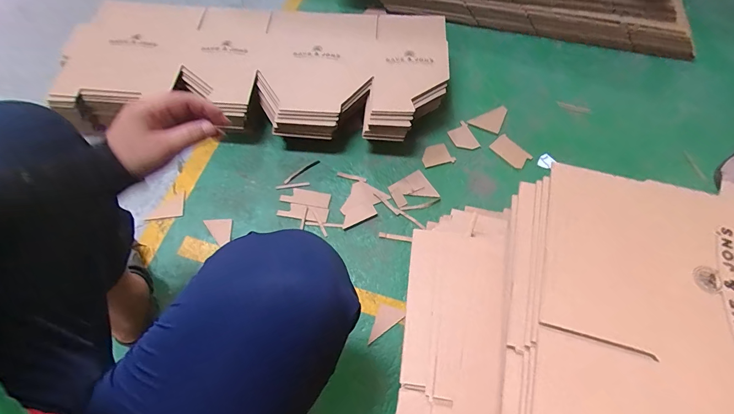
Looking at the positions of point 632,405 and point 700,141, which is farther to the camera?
point 700,141

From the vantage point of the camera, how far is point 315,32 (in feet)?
3.156

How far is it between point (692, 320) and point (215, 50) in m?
1.095

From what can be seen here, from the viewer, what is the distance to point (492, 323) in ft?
1.250

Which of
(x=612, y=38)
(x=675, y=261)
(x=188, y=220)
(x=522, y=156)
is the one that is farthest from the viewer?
(x=612, y=38)

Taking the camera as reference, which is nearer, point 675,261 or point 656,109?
point 675,261

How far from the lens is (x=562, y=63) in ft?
3.913

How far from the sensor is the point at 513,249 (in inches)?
14.95

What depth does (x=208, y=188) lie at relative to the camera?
0.888 metres

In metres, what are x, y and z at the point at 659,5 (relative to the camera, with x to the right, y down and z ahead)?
(0.917, -0.630, 1.112)

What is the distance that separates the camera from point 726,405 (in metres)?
0.291

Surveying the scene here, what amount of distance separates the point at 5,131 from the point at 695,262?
0.725 metres

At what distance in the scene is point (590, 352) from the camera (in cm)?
31.5

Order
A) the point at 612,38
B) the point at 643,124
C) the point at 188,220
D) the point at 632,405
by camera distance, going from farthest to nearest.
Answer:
the point at 612,38, the point at 643,124, the point at 188,220, the point at 632,405

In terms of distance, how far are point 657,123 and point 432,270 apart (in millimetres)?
1066

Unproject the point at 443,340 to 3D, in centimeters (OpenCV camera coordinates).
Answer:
(8.4, 14.6, 38.6)

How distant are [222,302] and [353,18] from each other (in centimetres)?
96.4

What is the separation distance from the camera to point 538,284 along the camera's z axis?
0.343 meters

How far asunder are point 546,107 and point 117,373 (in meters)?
1.183

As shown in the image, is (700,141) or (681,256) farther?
(700,141)

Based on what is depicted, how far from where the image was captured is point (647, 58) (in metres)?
1.195

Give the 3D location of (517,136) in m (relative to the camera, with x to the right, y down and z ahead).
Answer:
(0.419, -0.196, 0.990)

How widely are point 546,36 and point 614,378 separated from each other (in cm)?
125.9
